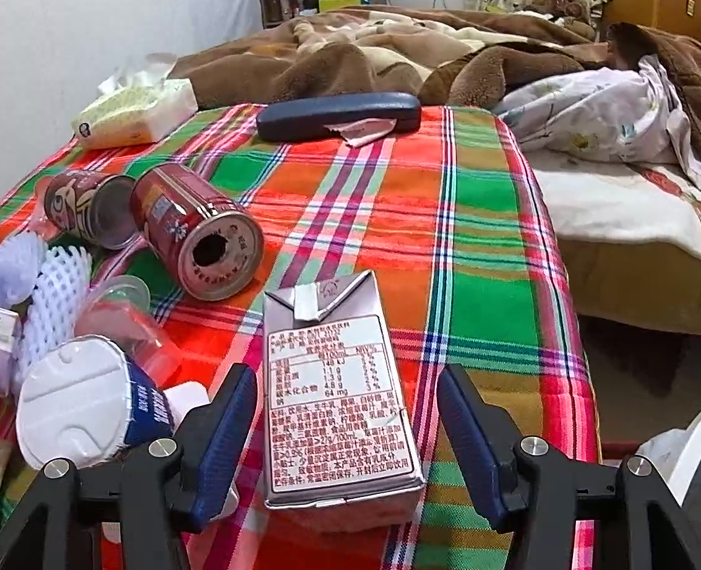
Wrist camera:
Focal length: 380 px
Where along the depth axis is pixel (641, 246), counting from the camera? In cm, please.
39.5 centimeters
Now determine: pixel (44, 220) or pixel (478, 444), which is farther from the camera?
pixel (44, 220)
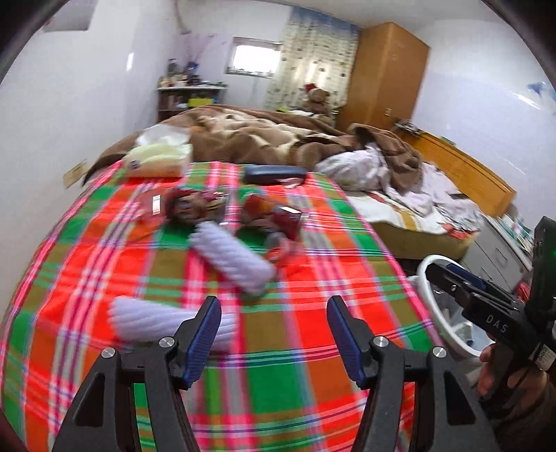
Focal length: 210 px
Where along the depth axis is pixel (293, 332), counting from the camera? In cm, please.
19.5 centimeters
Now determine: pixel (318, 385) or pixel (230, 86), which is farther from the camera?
pixel (230, 86)
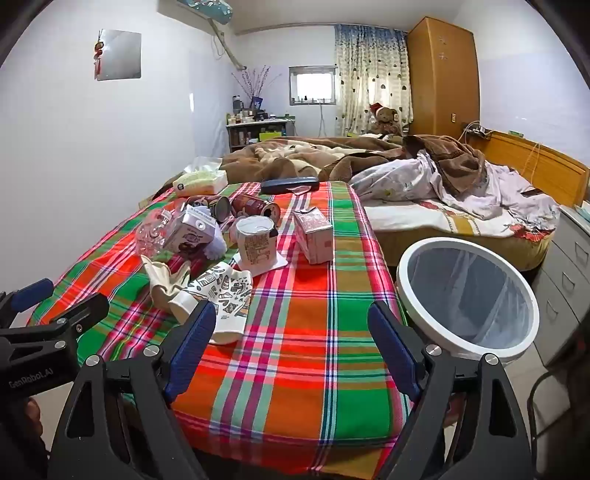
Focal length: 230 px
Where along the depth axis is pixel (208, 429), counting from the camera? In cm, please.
12.1 centimeters
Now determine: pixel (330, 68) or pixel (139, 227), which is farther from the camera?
pixel (330, 68)
